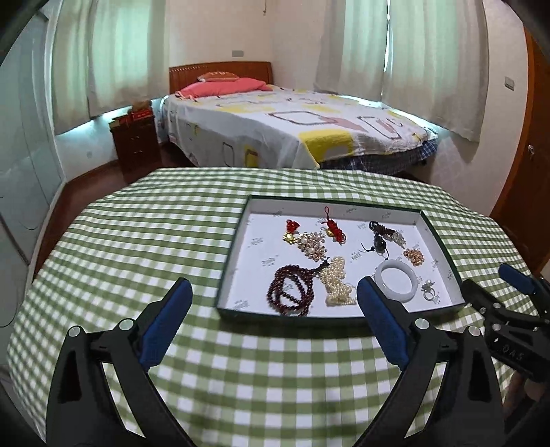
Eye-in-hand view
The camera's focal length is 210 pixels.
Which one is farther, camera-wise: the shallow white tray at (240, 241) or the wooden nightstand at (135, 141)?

Looks like the wooden nightstand.

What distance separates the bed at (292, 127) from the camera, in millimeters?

Around 611 millimeters.

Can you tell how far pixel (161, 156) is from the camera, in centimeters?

Pixel (161, 156) sits about 192.7 centimeters away.

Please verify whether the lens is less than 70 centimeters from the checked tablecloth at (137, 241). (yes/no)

Yes.

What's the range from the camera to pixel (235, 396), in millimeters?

Roughly 150 millimeters.

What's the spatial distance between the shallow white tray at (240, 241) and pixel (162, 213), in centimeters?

That's roughly 18.6 centimeters.

